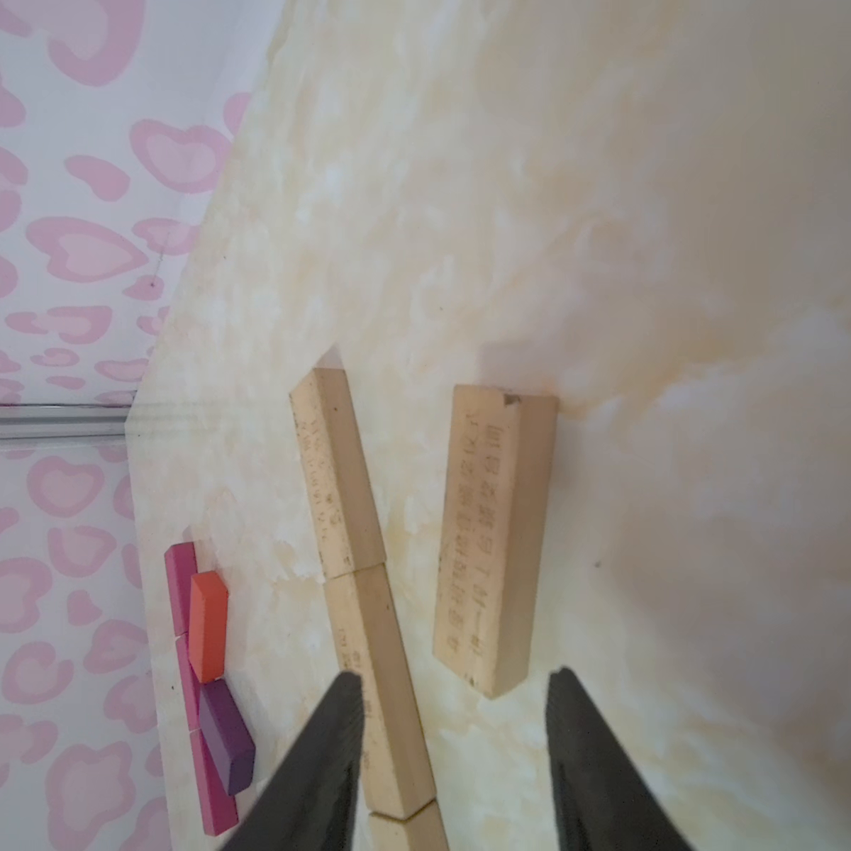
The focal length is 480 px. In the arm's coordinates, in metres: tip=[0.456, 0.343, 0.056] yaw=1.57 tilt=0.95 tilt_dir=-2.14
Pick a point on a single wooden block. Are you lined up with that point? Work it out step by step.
Single wooden block: at (496, 537)
Where the gripper would land if lowered vertically: (572, 638)
Error right in the picture ≈ -0.012 m
Error up in the picture ≈ 0.024 m
Picture right, in the arm's axes = (cos(yaw), sin(yaw)) = (cos(1.57), sin(1.57)) = (0.001, 1.000)
Picture up, in the arm's axes = (-sin(yaw), cos(yaw)) = (-1.000, 0.001)
Move = error right · picture right + error up · picture up = -0.012 · (0.001, 1.000) + 0.024 · (-1.000, 0.001) = (-0.024, -0.012) m
New position = tip + move = (0.456, 0.343) + (-0.024, -0.012) = (0.432, 0.331) m
Distance to move = √((-0.024)² + (-0.012)²) = 0.027 m
Lined up (within 0.02 m)? 0.027 ≥ 0.02, so no
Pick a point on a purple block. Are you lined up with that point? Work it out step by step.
Purple block: at (226, 743)
Where the gripper would land if lowered vertically: (572, 638)
Error right in the picture ≈ -0.228 m
Error up in the picture ≈ -0.128 m
Picture right, in the arm's axes = (cos(yaw), sin(yaw)) = (cos(1.57), sin(1.57)) = (0.001, 1.000)
Picture up, in the arm's axes = (-sin(yaw), cos(yaw)) = (-1.000, 0.001)
Move = error right · picture right + error up · picture up = -0.228 · (0.001, 1.000) + (-0.128) · (-1.000, 0.001) = (0.128, -0.228) m
New position = tip + move = (0.456, 0.343) + (0.128, -0.228) = (0.584, 0.115) m
Distance to move = √(0.128² + (-0.228)²) = 0.261 m
Lined up (within 0.02 m)? 0.261 ≥ 0.02, so no
